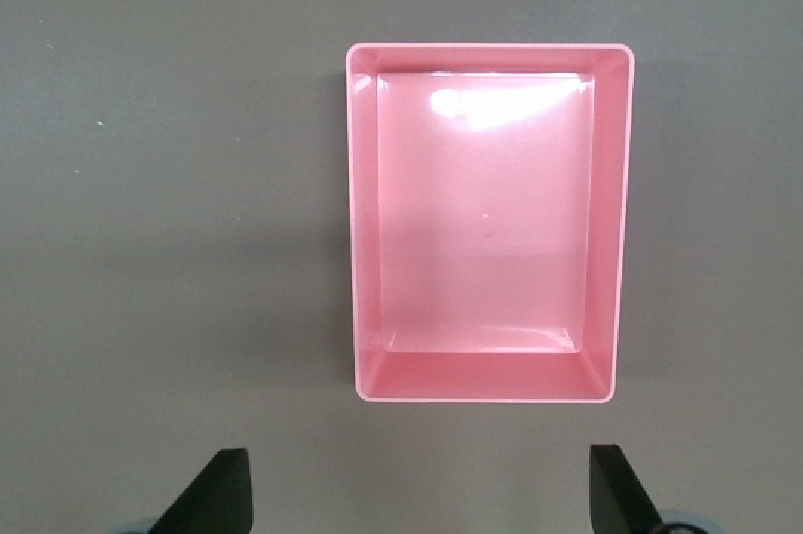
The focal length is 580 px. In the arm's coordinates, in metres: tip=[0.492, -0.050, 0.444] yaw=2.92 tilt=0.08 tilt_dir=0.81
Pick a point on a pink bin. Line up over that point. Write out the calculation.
Pink bin: pixel (365, 223)
Spot straight below the gripper: (460, 227)
Error right in the picture: about -0.090 m
Error up in the picture: about 0.013 m
Picture right, in the arm's axes = (cos(yaw), sin(yaw)) = (cos(2.92), sin(2.92)) = (-0.976, 0.220)
Picture up, in the arm's axes = (-sin(yaw), cos(yaw)) = (-0.220, -0.976)
Move = error right * picture right + error up * picture up = -0.090 * (-0.976, 0.220) + 0.013 * (-0.220, -0.976) = (0.085, -0.032) m
Goal = tip + move = (0.492, -0.050) + (0.085, -0.032) = (0.577, -0.082) m
Distance to move = sqrt(0.085^2 + (-0.032)^2) = 0.091 m
Lined up already (within 0.02 m)? 0.091 >= 0.02, so no
